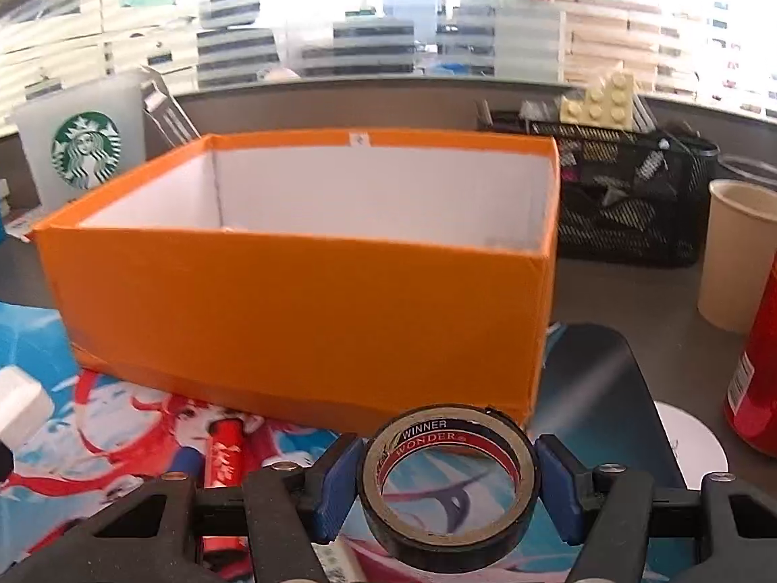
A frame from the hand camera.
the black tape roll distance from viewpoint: 5 in
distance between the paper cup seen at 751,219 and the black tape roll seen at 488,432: 10 in
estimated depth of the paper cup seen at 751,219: 11 in
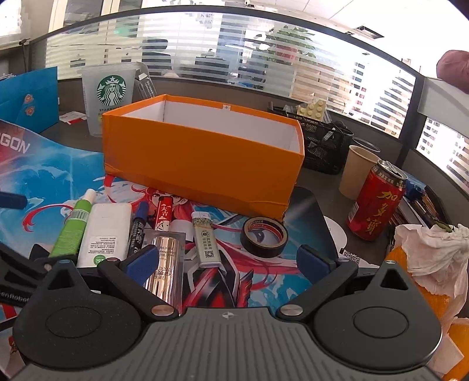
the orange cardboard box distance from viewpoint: 10 in
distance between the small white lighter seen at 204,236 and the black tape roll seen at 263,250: 3 in
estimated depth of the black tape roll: 9 in
